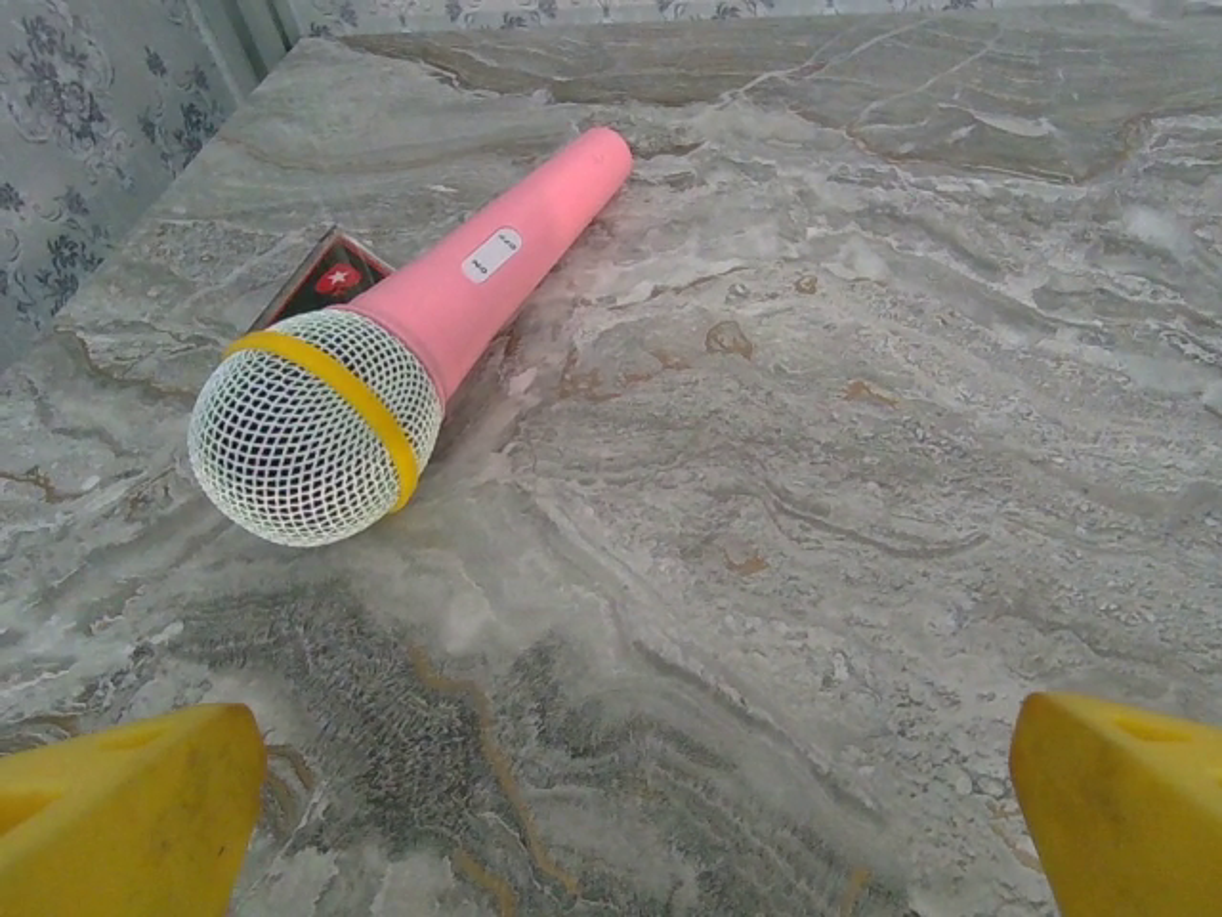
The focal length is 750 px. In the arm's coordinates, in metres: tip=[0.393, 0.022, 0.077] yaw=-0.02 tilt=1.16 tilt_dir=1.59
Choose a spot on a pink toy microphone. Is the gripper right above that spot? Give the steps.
Pink toy microphone: pixel (430, 316)
Going straight down, the gripper lands at: (654, 858)
Error right in the picture ≈ -0.052 m
Error up in the picture ≈ 0.116 m
Picture right, in the arm's axes = (cos(yaw), sin(yaw)) = (cos(-0.02), sin(-0.02)) = (1.000, -0.020)
Picture up, in the arm's axes = (-sin(yaw), cos(yaw)) = (0.020, 1.000)
Move = error right × picture right + error up × picture up = -0.052 × (1.000, -0.020) + 0.116 × (0.020, 1.000) = (-0.050, 0.117) m
Goal = tip + move = (0.393, 0.022) + (-0.050, 0.117) = (0.343, 0.139) m
Length of the move = √((-0.050)² + 0.117²) = 0.127 m
Lined up (within 0.02 m)? 0.127 ≥ 0.02, so no
